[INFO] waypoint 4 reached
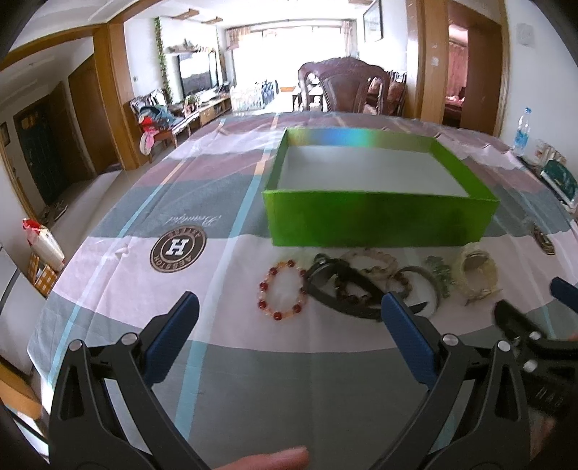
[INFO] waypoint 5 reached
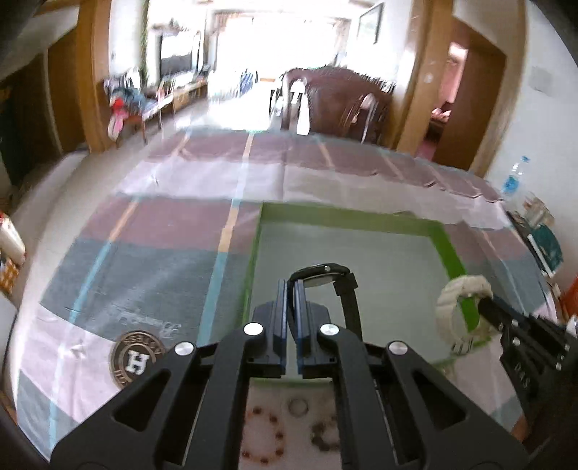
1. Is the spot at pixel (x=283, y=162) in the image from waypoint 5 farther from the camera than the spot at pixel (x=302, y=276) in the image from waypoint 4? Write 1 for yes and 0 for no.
1
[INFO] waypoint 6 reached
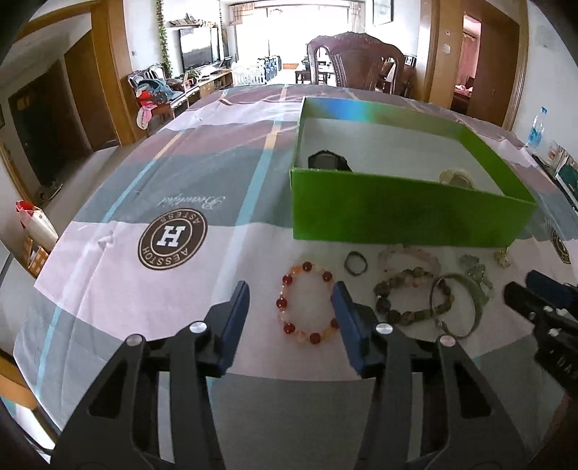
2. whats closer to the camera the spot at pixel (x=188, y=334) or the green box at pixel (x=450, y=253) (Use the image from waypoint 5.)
the spot at pixel (x=188, y=334)
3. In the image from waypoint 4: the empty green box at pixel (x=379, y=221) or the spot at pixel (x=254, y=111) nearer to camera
the empty green box at pixel (x=379, y=221)
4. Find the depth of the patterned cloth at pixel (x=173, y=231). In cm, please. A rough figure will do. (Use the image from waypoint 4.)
about 28 cm
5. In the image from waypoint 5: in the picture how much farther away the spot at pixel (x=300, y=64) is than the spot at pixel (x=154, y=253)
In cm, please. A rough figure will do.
about 398 cm
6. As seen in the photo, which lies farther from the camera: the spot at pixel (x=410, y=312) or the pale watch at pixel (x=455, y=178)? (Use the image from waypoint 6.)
the pale watch at pixel (x=455, y=178)
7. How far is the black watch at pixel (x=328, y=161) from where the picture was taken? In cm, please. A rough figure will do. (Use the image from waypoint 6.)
about 24 cm
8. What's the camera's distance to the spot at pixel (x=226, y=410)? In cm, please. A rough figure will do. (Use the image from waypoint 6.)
about 10 cm
